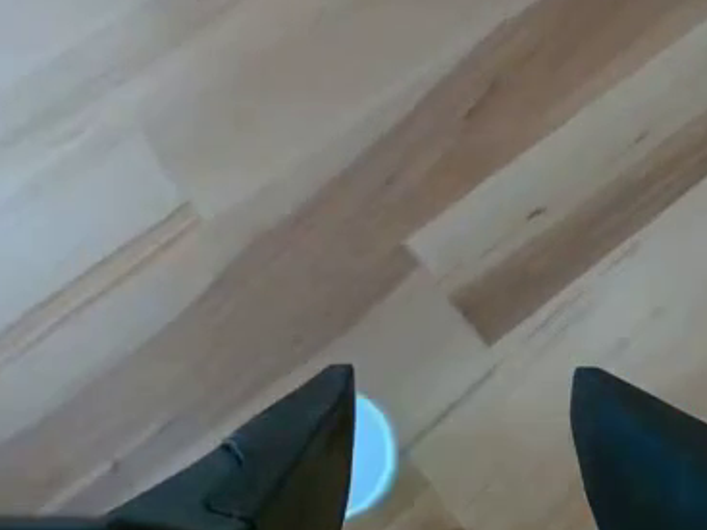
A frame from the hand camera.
> Checking: how far is point (x=351, y=62) from my camera right now, in cm? Round it.
22
> 50 cm: is point (x=434, y=214) farther than that from the camera? Return a boolean.
False
> Not the pixel distance, the real one: how far is the small upright teal bottle at (x=372, y=455) from point (x=351, y=62), in cm? Round it.
13
> How far back from the lens is the small upright teal bottle at (x=372, y=455), in cm? Round it.
18
> How far into the scene is point (x=467, y=126), counting from the camera, in cm? Round it.
21
> What is the depth value of point (x=488, y=187), in cm? Round it.
20
> Tell me the distance between point (x=488, y=187) and point (x=210, y=170). Use cm. Round it.
9
